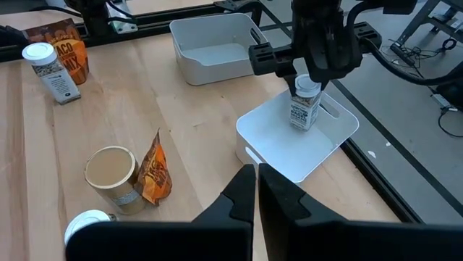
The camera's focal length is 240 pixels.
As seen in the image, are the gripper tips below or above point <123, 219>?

above

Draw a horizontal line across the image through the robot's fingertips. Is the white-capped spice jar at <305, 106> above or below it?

above

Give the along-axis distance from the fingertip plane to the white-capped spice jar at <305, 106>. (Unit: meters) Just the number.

0.306

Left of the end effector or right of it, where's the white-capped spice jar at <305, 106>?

right

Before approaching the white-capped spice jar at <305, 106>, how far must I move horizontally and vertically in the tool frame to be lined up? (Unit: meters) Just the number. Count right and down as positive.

0.117, 0.048

